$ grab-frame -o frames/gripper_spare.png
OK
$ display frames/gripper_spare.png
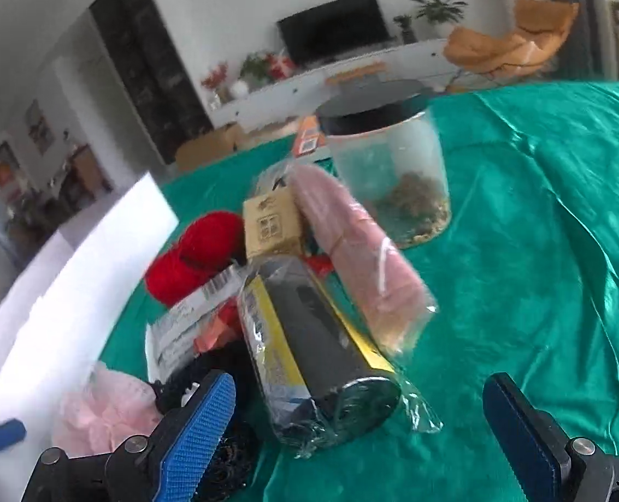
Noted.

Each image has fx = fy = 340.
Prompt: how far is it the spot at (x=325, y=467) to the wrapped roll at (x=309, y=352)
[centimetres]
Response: ~7.3 cm

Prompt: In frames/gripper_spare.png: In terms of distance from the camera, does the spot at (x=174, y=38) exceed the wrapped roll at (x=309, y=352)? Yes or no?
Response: Yes

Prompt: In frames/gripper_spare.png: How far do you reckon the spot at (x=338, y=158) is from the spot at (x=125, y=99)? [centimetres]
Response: ~487.0 cm

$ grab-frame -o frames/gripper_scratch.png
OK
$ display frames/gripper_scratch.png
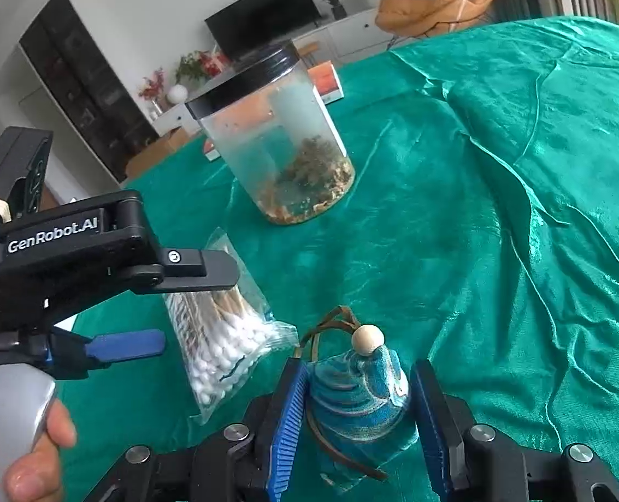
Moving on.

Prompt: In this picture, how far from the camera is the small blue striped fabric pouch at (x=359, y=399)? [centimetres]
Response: ~9.0 cm

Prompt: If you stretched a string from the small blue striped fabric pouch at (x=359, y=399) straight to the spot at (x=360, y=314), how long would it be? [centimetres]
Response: ~8.0 cm

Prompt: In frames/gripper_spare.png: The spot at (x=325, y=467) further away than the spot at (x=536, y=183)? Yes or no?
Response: No

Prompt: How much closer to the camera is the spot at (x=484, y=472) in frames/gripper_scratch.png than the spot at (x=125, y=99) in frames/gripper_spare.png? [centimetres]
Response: 377.5 cm

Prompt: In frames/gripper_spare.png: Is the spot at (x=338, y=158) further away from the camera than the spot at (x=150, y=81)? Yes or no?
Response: No

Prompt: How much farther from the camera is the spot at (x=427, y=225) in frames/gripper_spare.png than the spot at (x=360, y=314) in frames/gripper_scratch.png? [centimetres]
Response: 10.0 cm

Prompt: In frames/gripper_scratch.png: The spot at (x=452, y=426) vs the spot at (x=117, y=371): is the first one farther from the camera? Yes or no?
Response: No

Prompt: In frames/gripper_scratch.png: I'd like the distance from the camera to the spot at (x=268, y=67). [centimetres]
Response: ~18.2 cm

